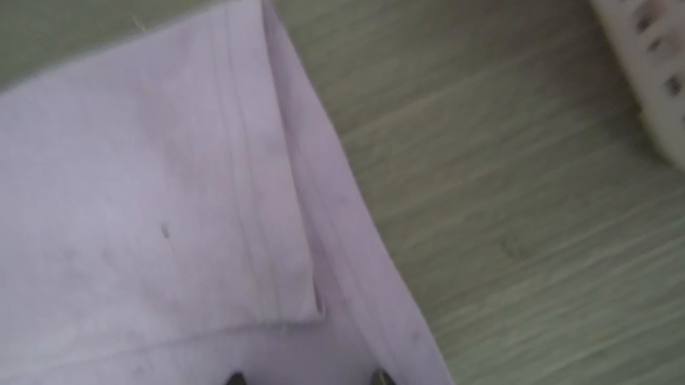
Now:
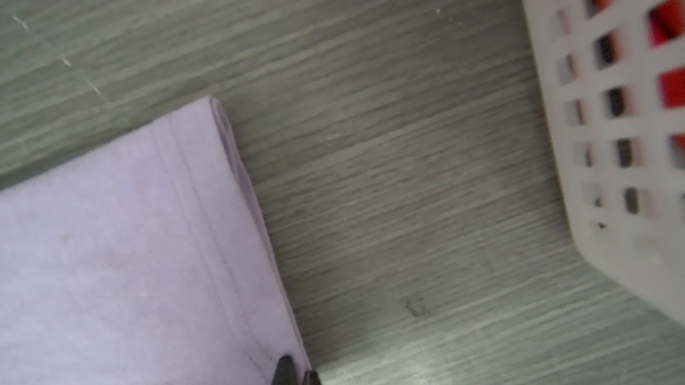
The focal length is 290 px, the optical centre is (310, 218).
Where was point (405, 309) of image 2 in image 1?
[500, 250]
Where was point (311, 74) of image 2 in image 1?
[383, 39]
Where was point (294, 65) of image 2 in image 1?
[367, 34]
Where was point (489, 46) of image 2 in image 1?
[542, 0]
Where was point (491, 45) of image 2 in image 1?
[545, 0]
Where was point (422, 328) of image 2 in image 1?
[522, 269]
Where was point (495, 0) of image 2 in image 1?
out of view
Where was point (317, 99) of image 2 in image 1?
[390, 59]
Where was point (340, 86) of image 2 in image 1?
[410, 47]
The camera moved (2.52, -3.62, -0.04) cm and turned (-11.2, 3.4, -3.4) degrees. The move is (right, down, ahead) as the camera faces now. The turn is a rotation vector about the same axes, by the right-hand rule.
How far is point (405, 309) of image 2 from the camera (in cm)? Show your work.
In image 1: (500, 250)
Lens distortion: small
With the camera's turn undone = (500, 250) rotated by (11.2, -3.4, 3.4) degrees = (475, 203)
Shift in y = 203 - 309 = -106 px
Pixels from centre = 203 - 218 = -15 px
Depth = (focal length * move down - pixels from centre * move ahead) / shift = (290 * (-3.62) - (-15) * (-0.04)) / (-106) = (-1049.8 - 0.6) / (-106) = -1050.4 / (-106) = 9.9 cm
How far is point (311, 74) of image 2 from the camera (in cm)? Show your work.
In image 1: (383, 39)
Lens distortion: small, but non-square pixels can throw off triangulation
Depth by eye: about 9.6 cm
